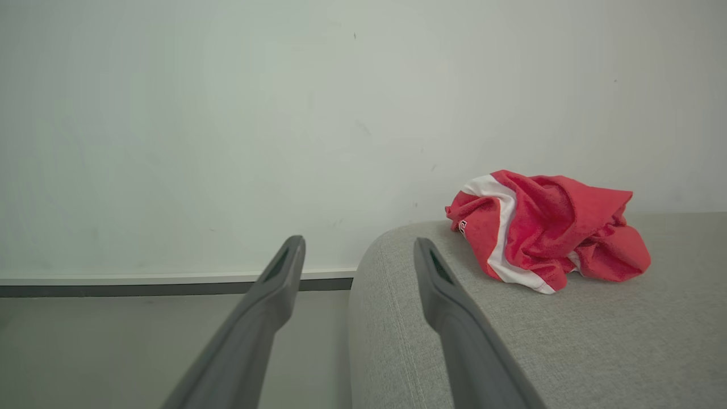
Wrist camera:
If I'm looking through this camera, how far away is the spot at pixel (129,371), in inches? About 21.3 in from the camera.
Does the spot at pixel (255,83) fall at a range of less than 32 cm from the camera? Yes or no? no
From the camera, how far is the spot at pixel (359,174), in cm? Depth: 61.3 cm.
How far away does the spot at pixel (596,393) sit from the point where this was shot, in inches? Roughly 6.9 in.
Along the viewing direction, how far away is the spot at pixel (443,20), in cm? 48.6 cm.
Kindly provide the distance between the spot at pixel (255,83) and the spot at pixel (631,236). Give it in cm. approx 59.3 cm
